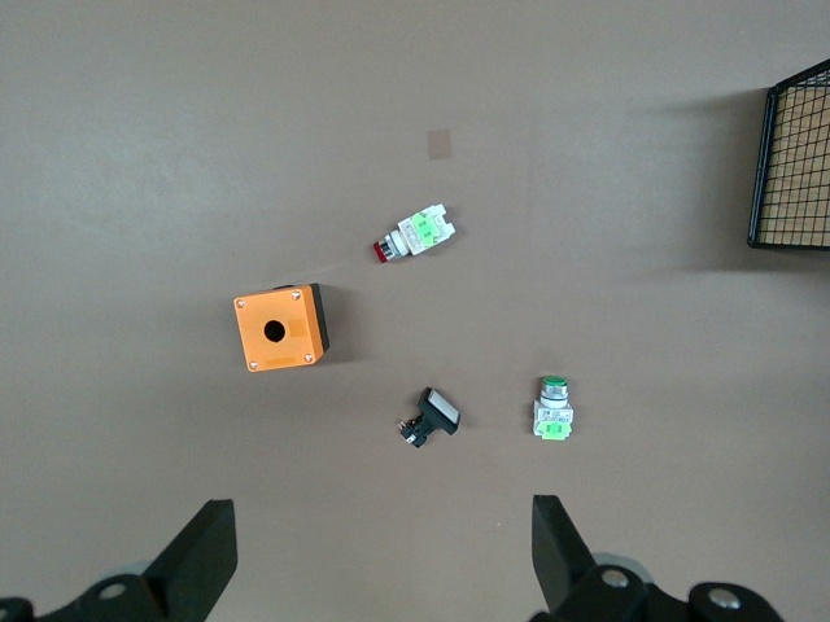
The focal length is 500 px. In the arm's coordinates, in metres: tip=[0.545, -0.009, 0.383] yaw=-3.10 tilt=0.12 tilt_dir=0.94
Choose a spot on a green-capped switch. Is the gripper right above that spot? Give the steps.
Green-capped switch: at (551, 408)
Spot straight below the gripper: (436, 308)
Offset right in the image ~ 0.121 m
Offset up in the image ~ -0.105 m
Image right, in the arm's axes = (cos(yaw), sin(yaw)) = (cos(-3.10), sin(-3.10)) = (-0.999, -0.042)
Image up, in the arm's axes = (-sin(yaw), cos(yaw)) = (0.042, -0.999)
Move = offset right * image right + offset up * image up = 0.121 * (-0.999, -0.042) + (-0.105) * (0.042, -0.999) = (-0.125, 0.100) m
Target = tip + move = (0.545, -0.009) + (-0.125, 0.100) = (0.420, 0.091) m
Distance to move = sqrt((-0.125)**2 + 0.100**2) = 0.160 m
Lined up (within 0.02 m)? 0.160 >= 0.02, so no
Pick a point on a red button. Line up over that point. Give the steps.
Red button: at (415, 235)
Spot straight below the gripper: (436, 308)
Offset right in the image ~ -0.019 m
Offset up in the image ~ 0.080 m
Image right, in the arm's axes = (cos(yaw), sin(yaw)) = (cos(-3.10), sin(-3.10)) = (-0.999, -0.042)
Image up, in the arm's axes = (-sin(yaw), cos(yaw)) = (0.042, -0.999)
Move = offset right * image right + offset up * image up = -0.019 * (-0.999, -0.042) + 0.080 * (0.042, -0.999) = (0.022, -0.079) m
Target = tip + move = (0.545, -0.009) + (0.022, -0.079) = (0.567, -0.088) m
Distance to move = sqrt(0.022**2 + (-0.079)**2) = 0.082 m
Lined up before moving (within 0.02 m)? 0.082 >= 0.02, so no
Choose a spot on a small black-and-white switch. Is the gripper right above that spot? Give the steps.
Small black-and-white switch: at (436, 417)
Spot straight below the gripper: (436, 308)
Offset right in the image ~ -0.001 m
Offset up in the image ~ -0.112 m
Image right, in the arm's axes = (cos(yaw), sin(yaw)) = (cos(-3.10), sin(-3.10)) = (-0.999, -0.042)
Image up, in the arm's axes = (-sin(yaw), cos(yaw)) = (0.042, -0.999)
Move = offset right * image right + offset up * image up = -0.001 * (-0.999, -0.042) + (-0.112) * (0.042, -0.999) = (-0.004, 0.112) m
Target = tip + move = (0.545, -0.009) + (-0.004, 0.112) = (0.541, 0.103) m
Distance to move = sqrt((-0.004)**2 + 0.112**2) = 0.112 m
Lined up (within 0.02 m)? 0.112 >= 0.02, so no
